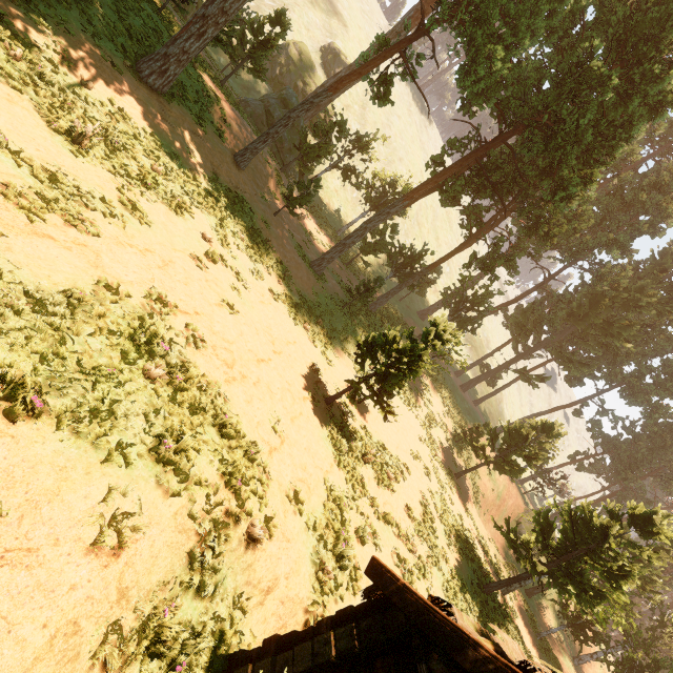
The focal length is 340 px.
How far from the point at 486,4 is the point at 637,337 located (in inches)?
1382

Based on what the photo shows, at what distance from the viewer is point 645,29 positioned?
15.9 meters

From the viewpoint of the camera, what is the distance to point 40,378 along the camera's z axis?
4801 mm

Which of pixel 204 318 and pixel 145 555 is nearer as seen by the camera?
pixel 145 555

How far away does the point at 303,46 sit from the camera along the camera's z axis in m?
36.7

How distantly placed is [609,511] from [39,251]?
22746 mm

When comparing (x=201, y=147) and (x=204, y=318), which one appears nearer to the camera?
(x=204, y=318)

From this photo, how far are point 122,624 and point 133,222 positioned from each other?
29.2 feet

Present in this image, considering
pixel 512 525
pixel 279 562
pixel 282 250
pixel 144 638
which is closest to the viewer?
pixel 144 638

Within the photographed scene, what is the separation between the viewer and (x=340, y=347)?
22312 mm

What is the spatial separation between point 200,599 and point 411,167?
66.4m

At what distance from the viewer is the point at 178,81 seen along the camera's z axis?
16.2m

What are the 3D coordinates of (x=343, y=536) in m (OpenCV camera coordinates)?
(0.19, 5.66, 9.52)

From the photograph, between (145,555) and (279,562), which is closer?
(145,555)

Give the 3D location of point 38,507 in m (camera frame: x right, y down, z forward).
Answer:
(-3.52, 2.02, 3.97)

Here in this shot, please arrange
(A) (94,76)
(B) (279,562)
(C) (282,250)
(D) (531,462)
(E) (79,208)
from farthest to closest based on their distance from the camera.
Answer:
(D) (531,462), (C) (282,250), (A) (94,76), (E) (79,208), (B) (279,562)

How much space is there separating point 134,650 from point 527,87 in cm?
2642

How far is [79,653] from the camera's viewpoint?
3.89 metres

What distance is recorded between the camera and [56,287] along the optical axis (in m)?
5.92

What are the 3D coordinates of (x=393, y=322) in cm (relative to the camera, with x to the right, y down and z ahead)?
(577, -143, 3391)

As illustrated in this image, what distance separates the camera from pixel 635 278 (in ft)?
117

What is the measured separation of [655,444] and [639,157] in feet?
119

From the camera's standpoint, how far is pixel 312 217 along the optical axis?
3381 cm
